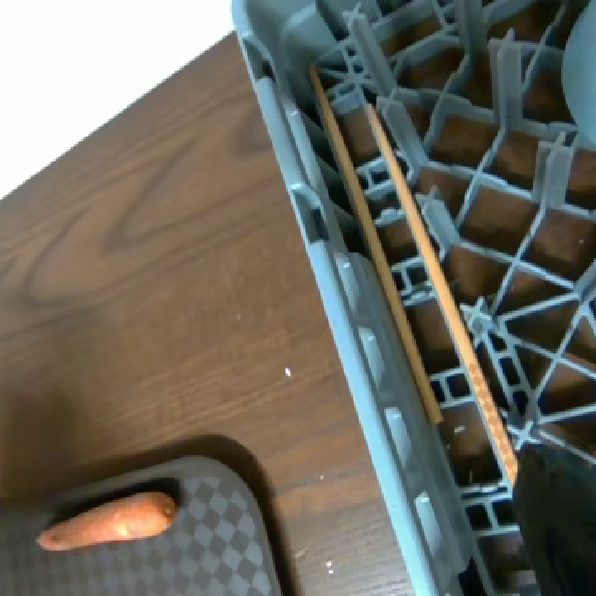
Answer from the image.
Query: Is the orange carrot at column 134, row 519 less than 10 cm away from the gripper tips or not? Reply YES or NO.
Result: NO
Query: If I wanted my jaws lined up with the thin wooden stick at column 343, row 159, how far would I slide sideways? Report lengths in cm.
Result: Approximately 6.2 cm right.
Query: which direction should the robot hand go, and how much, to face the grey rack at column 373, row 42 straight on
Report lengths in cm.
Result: Jog 6.8 cm right and 7.6 cm up.
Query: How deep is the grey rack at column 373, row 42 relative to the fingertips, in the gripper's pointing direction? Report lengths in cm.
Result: 24.2 cm in the pointing direction.
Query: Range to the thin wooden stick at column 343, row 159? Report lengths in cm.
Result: Its depth is about 33.7 cm.
